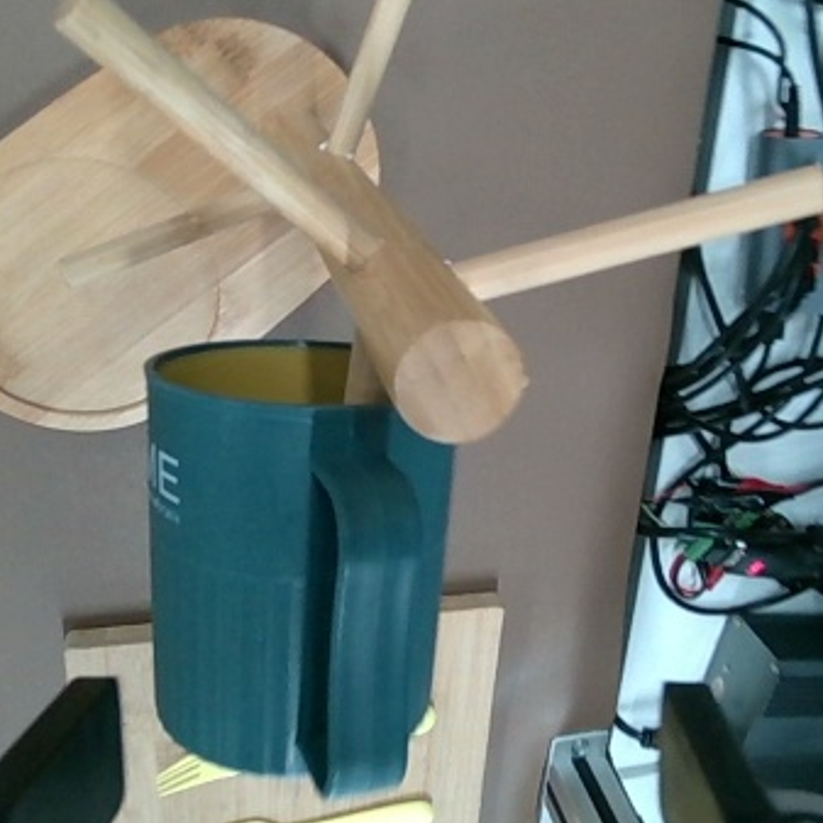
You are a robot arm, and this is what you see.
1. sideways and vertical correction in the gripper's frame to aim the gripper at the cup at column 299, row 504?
Left 2.2 centimetres / up 3.2 centimetres
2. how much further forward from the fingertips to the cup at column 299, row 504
About 4.3 centimetres
